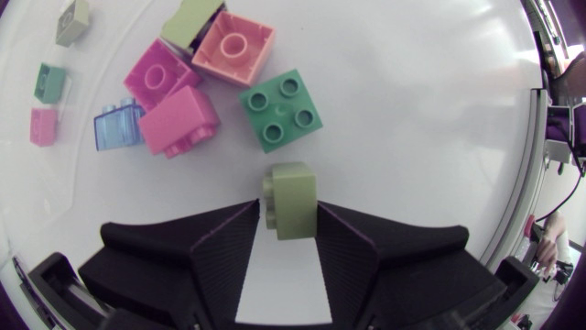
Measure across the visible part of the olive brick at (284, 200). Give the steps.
Real size ≈ 2.2 cm
Edges: (265, 202), (316, 199)
Size in the image = √((316 - 265)² + (202 - 199)²) = 51 px
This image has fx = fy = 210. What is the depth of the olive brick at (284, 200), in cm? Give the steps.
Depth = focal length × real size / size in the image = 210 × 2.2 / 51 = 9.1 cm
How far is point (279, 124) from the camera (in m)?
0.095
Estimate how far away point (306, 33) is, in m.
0.111
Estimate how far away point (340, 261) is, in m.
0.063
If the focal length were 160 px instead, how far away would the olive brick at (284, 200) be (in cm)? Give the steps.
Depth = focal length × real size / size in the image = 160 × 2.2 / 51 = 6.9 cm
